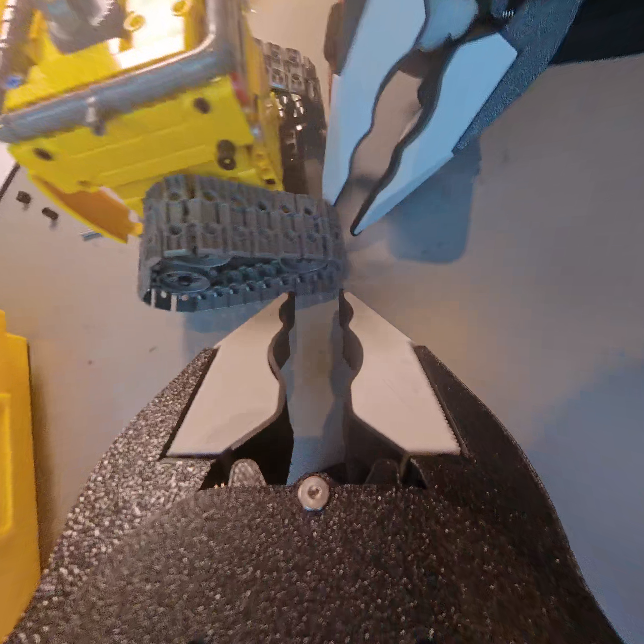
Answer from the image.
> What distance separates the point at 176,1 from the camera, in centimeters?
9 cm
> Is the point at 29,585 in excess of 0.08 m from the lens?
yep
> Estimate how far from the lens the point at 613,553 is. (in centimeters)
12 cm
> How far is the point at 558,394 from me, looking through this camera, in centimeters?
14 cm
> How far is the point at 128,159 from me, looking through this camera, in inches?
4 in
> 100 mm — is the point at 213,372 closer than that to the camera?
yep
